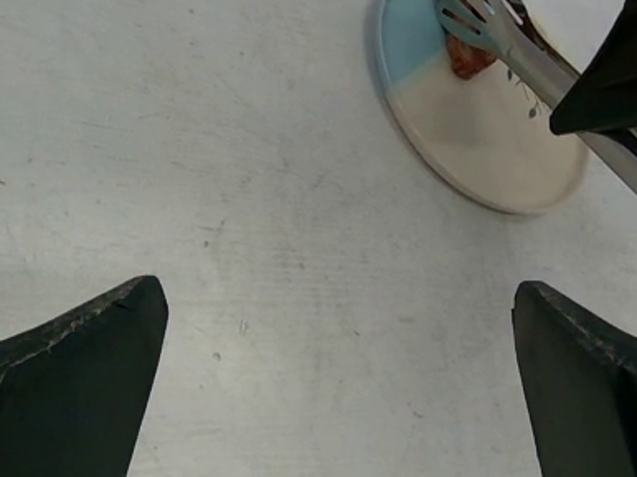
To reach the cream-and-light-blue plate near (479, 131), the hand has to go right.
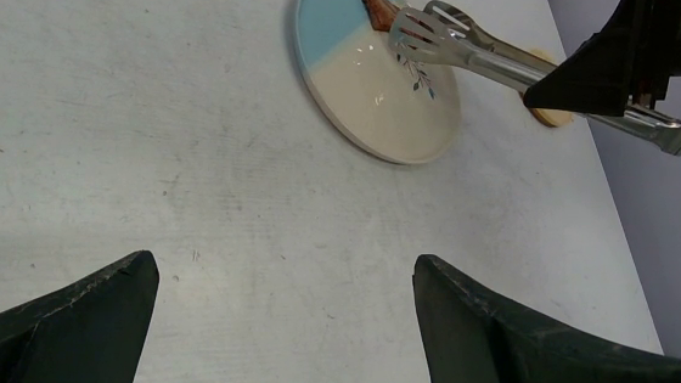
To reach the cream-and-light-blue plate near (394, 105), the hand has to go right.
